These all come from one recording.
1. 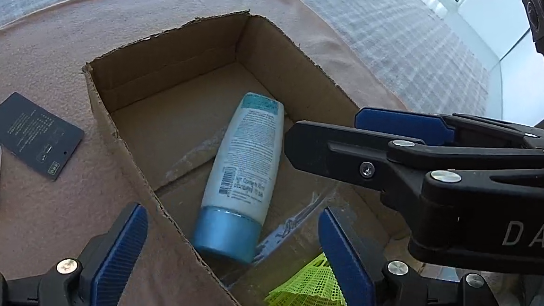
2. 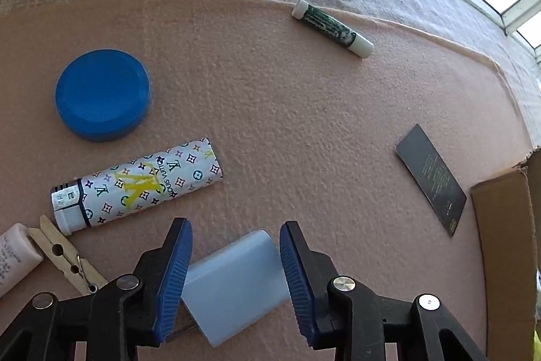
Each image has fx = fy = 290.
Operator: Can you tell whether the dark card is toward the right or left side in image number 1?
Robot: Left
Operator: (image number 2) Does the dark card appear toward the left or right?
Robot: Right
